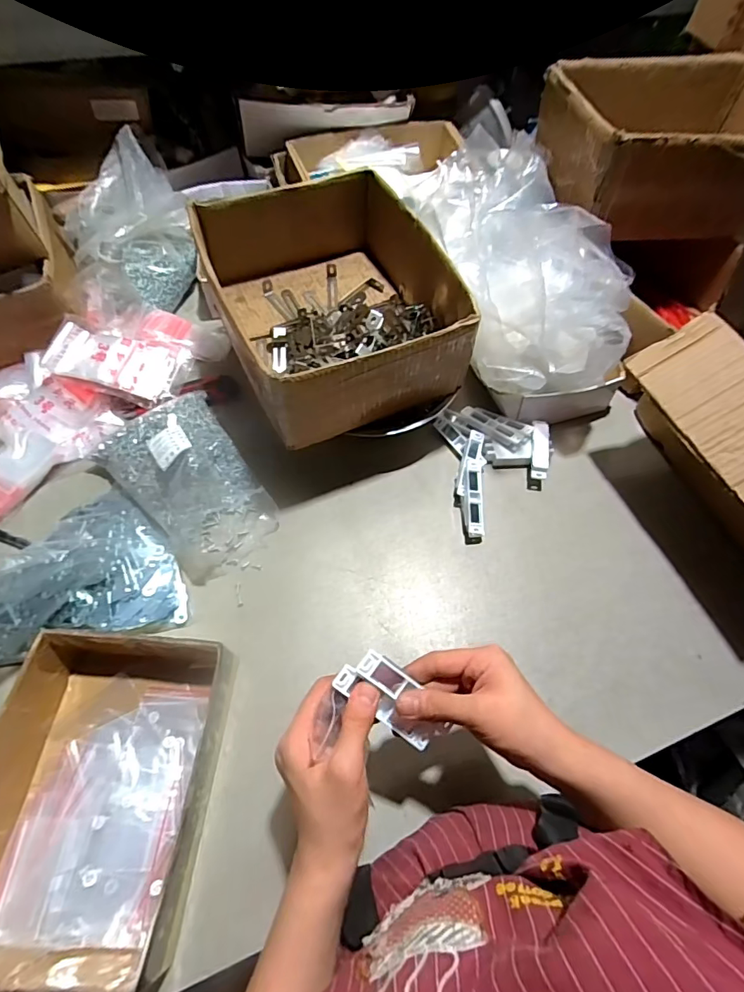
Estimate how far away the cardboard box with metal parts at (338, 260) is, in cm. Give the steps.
Edges: (298, 184), (383, 419)
Real size ≈ 31.2 cm
Size in the image = √((383 − 298)² + (419 − 184)²) = 250 px
Focal length ≈ 480 px
Depth = focal length × real size ÷ size in the image = 480 × 31.2 ÷ 250 = 59.9 cm
